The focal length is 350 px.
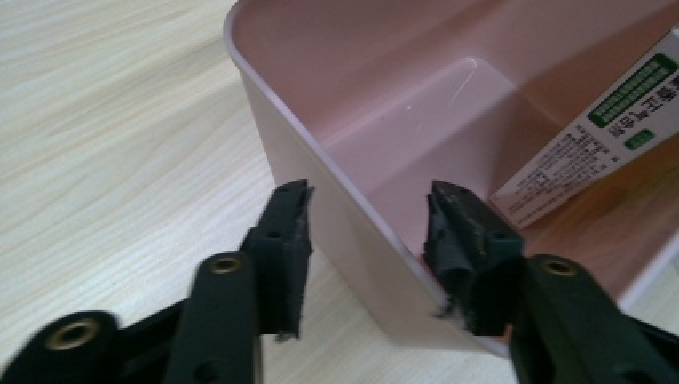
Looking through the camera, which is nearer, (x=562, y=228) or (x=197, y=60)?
(x=562, y=228)

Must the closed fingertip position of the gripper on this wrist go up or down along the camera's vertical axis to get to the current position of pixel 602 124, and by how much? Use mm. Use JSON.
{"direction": "up", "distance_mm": 36}

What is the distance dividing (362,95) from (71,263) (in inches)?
8.62

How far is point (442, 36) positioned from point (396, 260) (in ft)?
0.75

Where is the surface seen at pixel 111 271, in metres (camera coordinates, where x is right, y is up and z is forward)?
(-0.140, -0.049, 0.212)

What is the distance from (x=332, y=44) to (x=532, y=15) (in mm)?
156

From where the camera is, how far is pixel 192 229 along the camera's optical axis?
0.23 metres

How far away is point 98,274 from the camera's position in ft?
0.69

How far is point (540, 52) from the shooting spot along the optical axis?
252 mm

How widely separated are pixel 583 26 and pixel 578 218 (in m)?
0.12

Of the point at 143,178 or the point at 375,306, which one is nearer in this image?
the point at 375,306

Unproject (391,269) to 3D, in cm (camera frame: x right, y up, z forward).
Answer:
(1.4, -2.1, 9.4)

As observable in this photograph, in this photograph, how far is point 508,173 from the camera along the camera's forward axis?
24.9 centimetres

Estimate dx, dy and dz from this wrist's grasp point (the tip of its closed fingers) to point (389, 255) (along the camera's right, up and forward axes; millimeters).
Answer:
(3, -8, -27)

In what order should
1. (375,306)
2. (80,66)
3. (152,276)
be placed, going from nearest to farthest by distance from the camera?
(375,306) → (152,276) → (80,66)

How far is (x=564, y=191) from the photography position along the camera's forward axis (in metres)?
0.18

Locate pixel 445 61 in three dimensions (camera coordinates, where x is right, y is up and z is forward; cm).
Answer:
(8.7, 10.7, 28.4)

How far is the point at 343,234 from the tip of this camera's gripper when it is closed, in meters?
0.02

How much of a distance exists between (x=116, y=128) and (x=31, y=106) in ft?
0.23

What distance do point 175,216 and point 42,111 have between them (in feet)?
0.47

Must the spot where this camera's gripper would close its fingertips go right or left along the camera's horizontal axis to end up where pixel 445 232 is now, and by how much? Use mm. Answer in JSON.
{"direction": "right", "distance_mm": 17}

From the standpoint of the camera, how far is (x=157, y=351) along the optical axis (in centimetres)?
6.2

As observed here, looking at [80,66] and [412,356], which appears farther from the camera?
[80,66]

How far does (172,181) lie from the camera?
0.782 ft

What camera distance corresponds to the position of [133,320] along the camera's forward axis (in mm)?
201

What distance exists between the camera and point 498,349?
0.08 metres

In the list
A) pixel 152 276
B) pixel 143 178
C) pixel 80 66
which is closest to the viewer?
pixel 152 276
